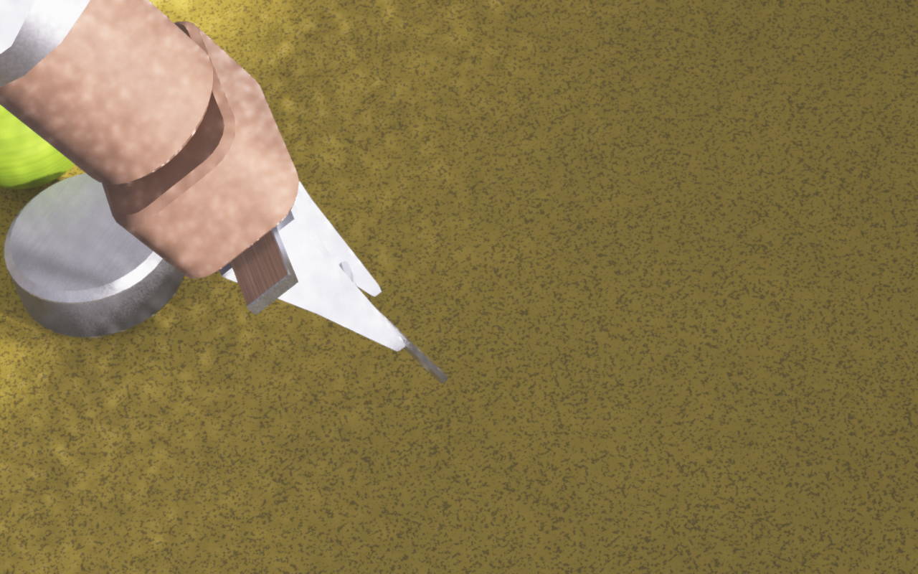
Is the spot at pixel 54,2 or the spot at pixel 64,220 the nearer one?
The spot at pixel 54,2.
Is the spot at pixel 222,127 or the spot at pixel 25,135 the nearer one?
The spot at pixel 222,127.
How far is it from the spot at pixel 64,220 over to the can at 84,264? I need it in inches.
1.3 inches.
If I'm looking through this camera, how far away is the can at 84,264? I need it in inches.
40.8 inches.
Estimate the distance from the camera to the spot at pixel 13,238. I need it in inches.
41.5 inches.
